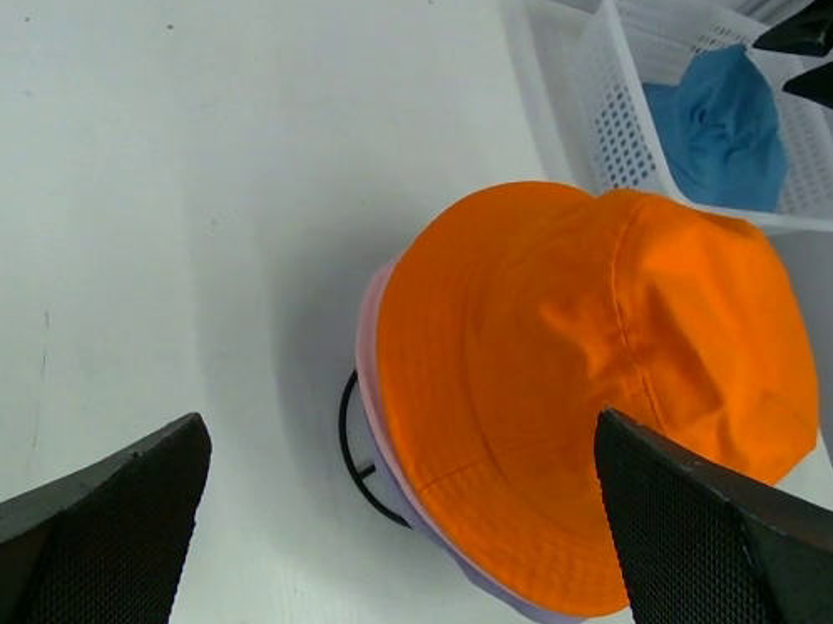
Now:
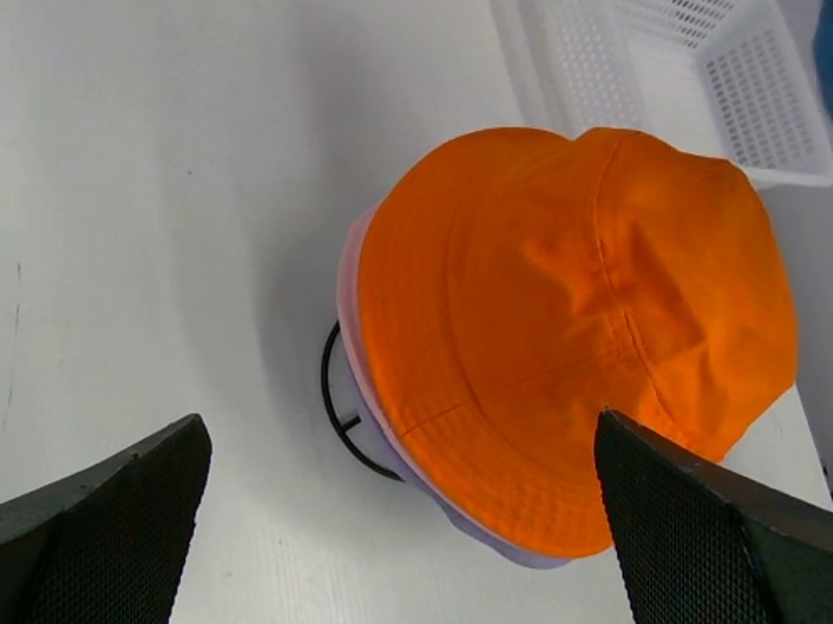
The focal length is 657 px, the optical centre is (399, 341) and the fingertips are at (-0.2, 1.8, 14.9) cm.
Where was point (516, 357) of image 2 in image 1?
[533, 417]
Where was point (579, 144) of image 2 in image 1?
[598, 206]
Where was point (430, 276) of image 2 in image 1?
[448, 333]
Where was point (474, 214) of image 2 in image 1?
[493, 273]
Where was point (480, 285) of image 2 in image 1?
[498, 343]
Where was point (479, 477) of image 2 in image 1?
[495, 534]
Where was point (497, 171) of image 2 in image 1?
[516, 228]
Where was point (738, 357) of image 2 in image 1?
[759, 421]
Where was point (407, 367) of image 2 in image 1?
[424, 422]
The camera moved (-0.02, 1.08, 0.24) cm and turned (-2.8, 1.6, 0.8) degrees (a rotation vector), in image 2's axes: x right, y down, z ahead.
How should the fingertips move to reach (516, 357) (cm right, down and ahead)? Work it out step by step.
Same point in image 1: (533, 417)
Lens distortion: small
Without the rotation = (533, 417) rotated by (2.8, -1.6, -0.8) degrees = (514, 383)
Shift in y = 383 − 357 = 26 px
Pixels from centre = 383 − 341 = 42 px
Depth = (focal length × move down − pixels from centre × move ahead) / shift = (657 × 1.08 − 42 × 0.24) / 26 = (709.56 − 10.08) / 26 = 699.48 / 26 = 26.9 cm
Right of the camera = (x − centre x) × depth / focal length = (516 − 399) × 26.9 / 657 = 4.8 cm
Down from the camera = (y − centre y) × depth / focal length = (357 − 341) × 26.9 / 657 = 0.7 cm
From the fingertips = (right, down, depth) − fingertips = (4.8, 0.7, 26.9) − (-0.2, 1.8, 14.9) = (5.0, -1.1, 12.0) cm
Between the fingers? no
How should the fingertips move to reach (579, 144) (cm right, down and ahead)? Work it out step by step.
Same point in image 1: (598, 206)
Lens distortion: small
Without the rotation = (598, 206) rotated by (2.8, -1.6, -0.8) degrees = (578, 171)
Shift in y = 171 − 144 = 27 px
Pixels from centre = 171 − 341 = -170 px
Depth = (focal length × move down − pixels from centre × move ahead) / shift = (657 × 1.08 − (-170) × 0.24) / 27 = (709.56 − (-40.8)) / 27 = 750.36 / 27 = 27.8 cm
Right of the camera = (x − centre x) × depth / focal length = (579 − 399) × 27.8 / 657 = 7.6 cm
Down from the camera = (y − centre y) × depth / focal length = (144 − 341) × 27.8 / 657 = -8.3 cm
From the fingertips = (right, down, depth) − fingertips = (7.6, -8.3, 27.8) − (-0.2, 1.8, 14.9) = (7.8, -10.1, 12.9) cm
Between the fingers? no
